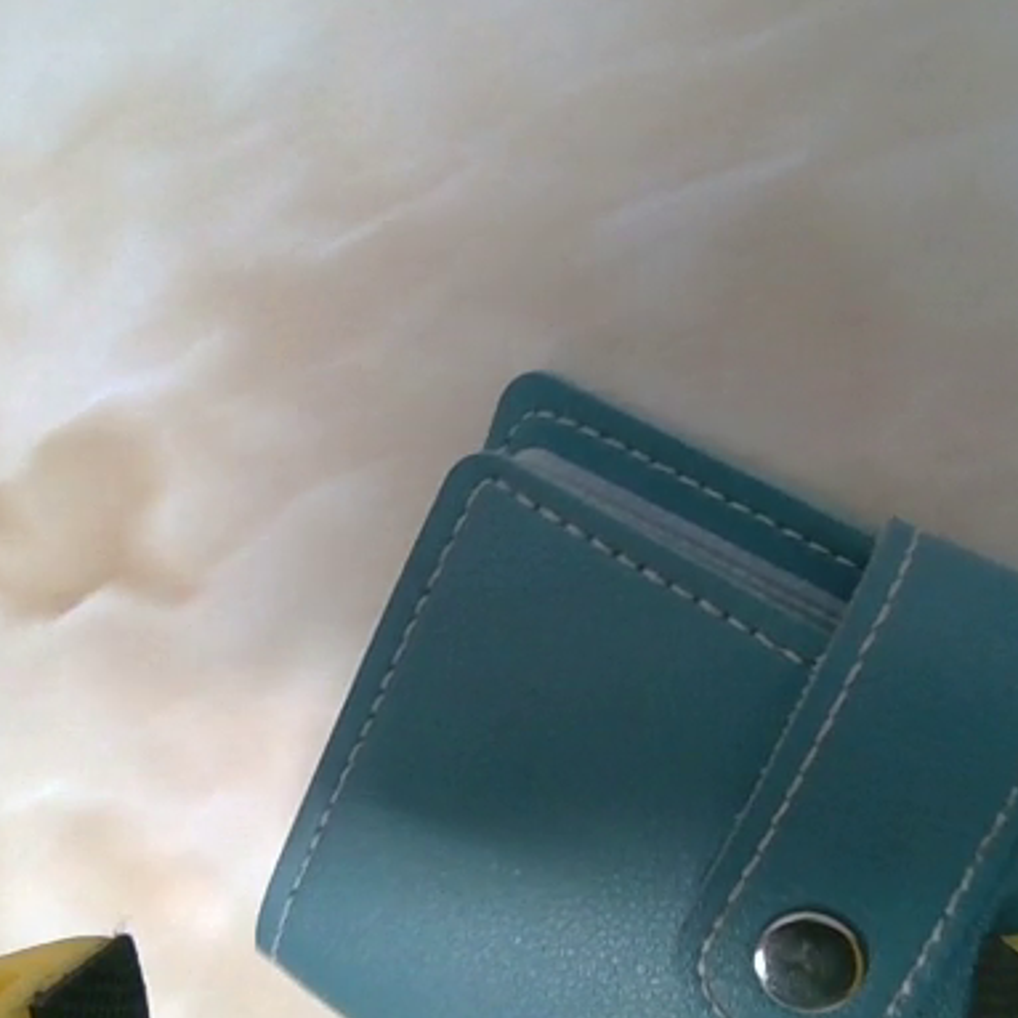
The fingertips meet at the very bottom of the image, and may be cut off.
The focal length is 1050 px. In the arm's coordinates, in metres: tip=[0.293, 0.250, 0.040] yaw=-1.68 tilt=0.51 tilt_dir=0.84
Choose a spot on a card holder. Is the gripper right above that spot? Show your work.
Card holder: at (580, 875)
Spot straight below the gripper: (584, 959)
Offset right in the picture ≈ -0.001 m
Offset up in the picture ≈ 0.009 m
Picture right, in the arm's axes = (cos(yaw), sin(yaw)) = (cos(-1.68), sin(-1.68)) = (-0.109, -0.994)
Picture up, in the arm's axes = (-sin(yaw), cos(yaw)) = (0.994, -0.109)
Move = offset right · picture right + offset up · picture up = -0.001 · (-0.109, -0.994) + 0.009 · (0.994, -0.109) = (0.009, 0.000) m
Goal = tip + move = (0.293, 0.250) + (0.009, 0.000) = (0.302, 0.250) m
Length of the move = √(0.009² + 0.000²) = 0.009 m
Lined up (within 0.02 m)? 0.009 < 0.02, so yes
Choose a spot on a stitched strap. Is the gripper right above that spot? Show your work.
Stitched strap: at (899, 769)
Spot straight below the gripper: (584, 959)
Offset right in the picture ≈ 0.027 m
Offset up in the picture ≈ 0.022 m
Picture right, in the arm's axes = (cos(yaw), sin(yaw)) = (cos(-1.68), sin(-1.68)) = (-0.109, -0.994)
Picture up, in the arm's axes = (-sin(yaw), cos(yaw)) = (0.994, -0.109)
Move = offset right · picture right + offset up · picture up = 0.027 · (-0.109, -0.994) + 0.022 · (0.994, -0.109) = (0.019, -0.029) m
Goal = tip + move = (0.293, 0.250) + (0.019, -0.029) = (0.312, 0.221) m
Length of the move = √(0.019² + (-0.029)²) = 0.035 m
Lined up (within 0.02 m)? 0.035 ≥ 0.02, so no
